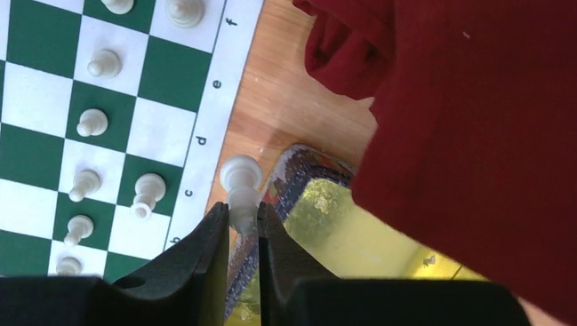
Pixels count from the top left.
Checking pixel (398, 202) against pixel (140, 120), the farther from the camera turns out to be pixel (140, 120).
Between pixel (532, 43) and pixel (14, 94), the greater distance from the camera belongs to pixel (14, 94).
Along the camera's viewing axis, pixel (137, 312) is 4.3 cm out.
The 3D distance between pixel (137, 312) and pixel (140, 120) comes to 20.3 cm.
